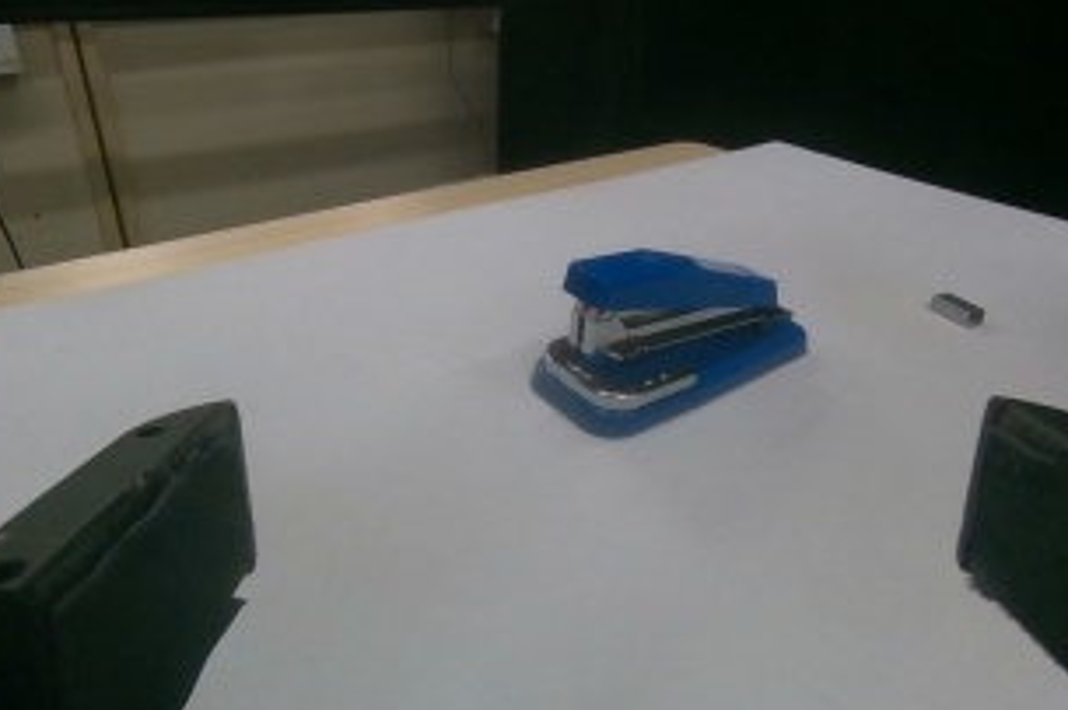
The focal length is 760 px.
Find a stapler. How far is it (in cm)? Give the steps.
Location: (681, 327)
Endpoints: (532, 383), (759, 274)
Apparent size = sqrt((759 - 532)**2 + (383 - 274)**2) = 252 px
Physical size ~ 11.4 cm
Distance from the camera = focal length * physical size / apparent size = 760 * 11.4 / 252 = 34.4 cm
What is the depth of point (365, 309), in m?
0.386
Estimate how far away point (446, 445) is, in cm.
29.2
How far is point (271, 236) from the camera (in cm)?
51.4
